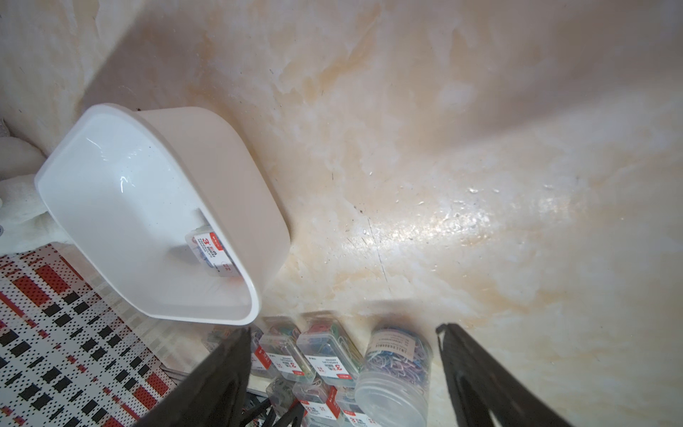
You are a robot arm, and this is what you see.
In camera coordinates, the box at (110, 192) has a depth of 0.266 m.
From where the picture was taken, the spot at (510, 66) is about 0.114 m away.
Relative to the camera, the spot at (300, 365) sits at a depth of 0.289 m.
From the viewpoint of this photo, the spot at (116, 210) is 0.277 m away.
